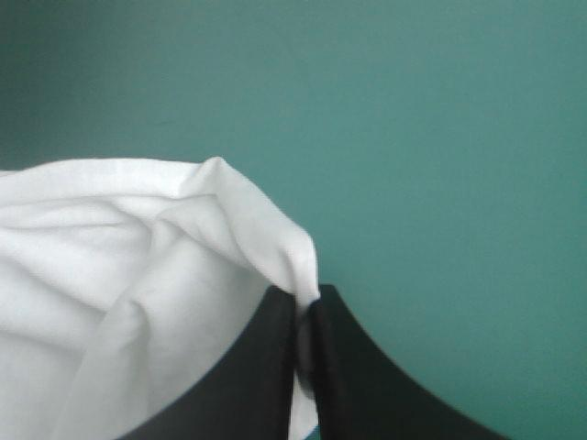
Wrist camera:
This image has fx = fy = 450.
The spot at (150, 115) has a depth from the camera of 16 centimeters.
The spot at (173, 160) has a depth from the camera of 16 centimeters.
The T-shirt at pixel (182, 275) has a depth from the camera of 15 centimeters.
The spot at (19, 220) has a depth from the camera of 15 centimeters.
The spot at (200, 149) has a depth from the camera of 17 centimeters.
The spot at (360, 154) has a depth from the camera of 18 centimeters.
